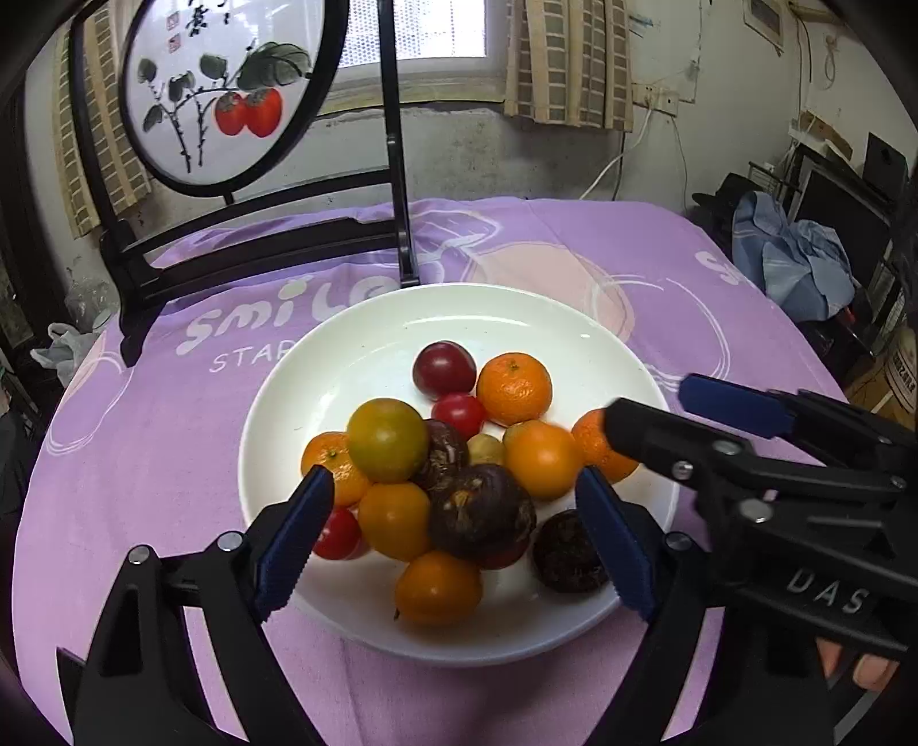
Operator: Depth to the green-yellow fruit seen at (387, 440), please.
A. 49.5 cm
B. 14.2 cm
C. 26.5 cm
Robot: B
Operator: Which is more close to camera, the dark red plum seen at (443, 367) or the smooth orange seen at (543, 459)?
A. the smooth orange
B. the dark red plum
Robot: A
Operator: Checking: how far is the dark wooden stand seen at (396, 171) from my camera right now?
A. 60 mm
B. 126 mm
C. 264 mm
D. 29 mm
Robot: C
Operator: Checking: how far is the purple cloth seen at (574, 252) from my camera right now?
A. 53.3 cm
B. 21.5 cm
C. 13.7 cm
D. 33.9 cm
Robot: D
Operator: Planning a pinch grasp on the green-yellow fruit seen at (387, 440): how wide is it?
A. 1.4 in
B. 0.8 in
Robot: A
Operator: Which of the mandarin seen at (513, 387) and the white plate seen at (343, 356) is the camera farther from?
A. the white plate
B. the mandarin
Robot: A
